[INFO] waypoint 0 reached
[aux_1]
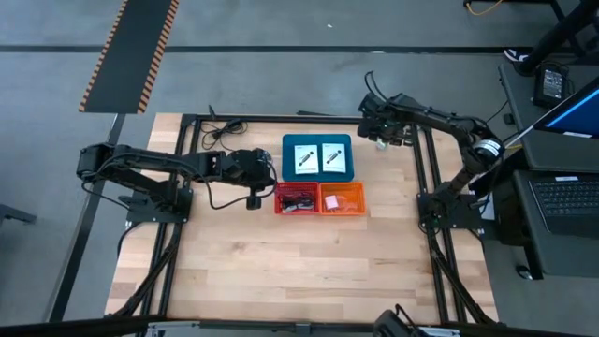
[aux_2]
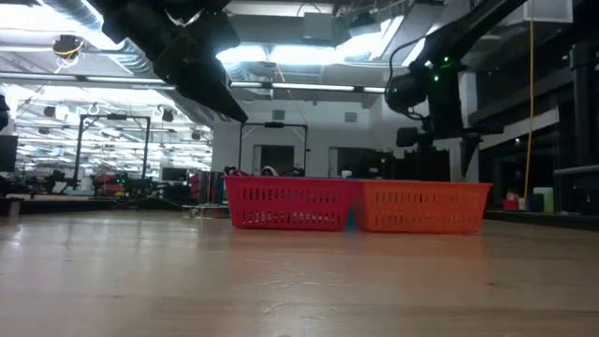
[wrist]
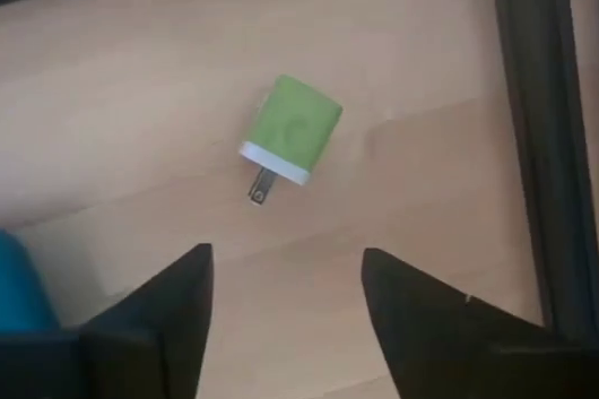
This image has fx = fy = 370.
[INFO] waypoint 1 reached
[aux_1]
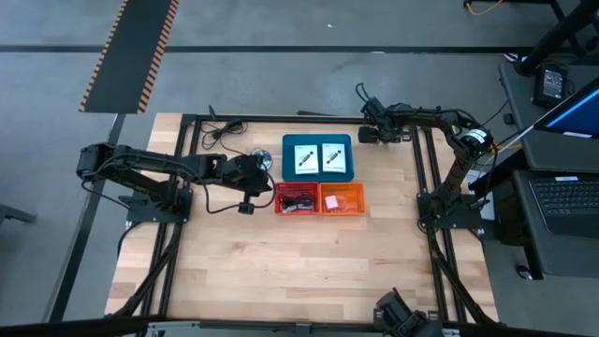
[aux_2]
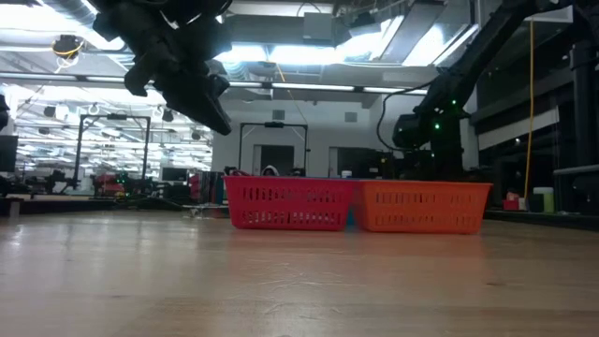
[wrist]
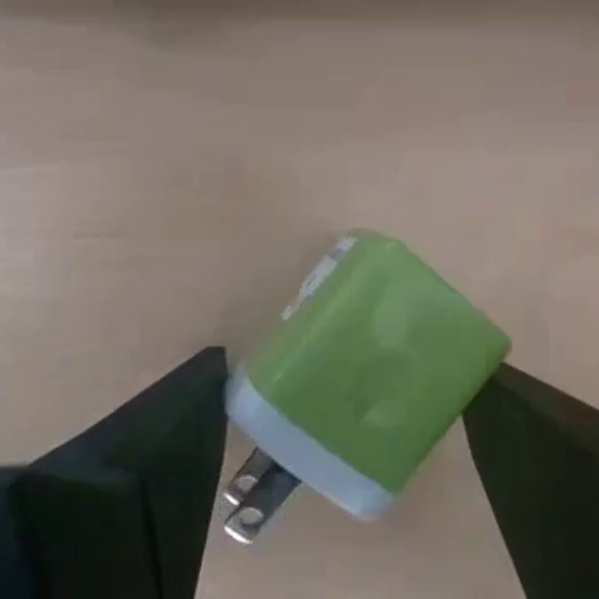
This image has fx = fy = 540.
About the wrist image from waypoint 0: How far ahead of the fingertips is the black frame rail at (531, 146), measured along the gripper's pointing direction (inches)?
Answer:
3.6
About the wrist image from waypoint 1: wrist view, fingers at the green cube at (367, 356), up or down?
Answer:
up
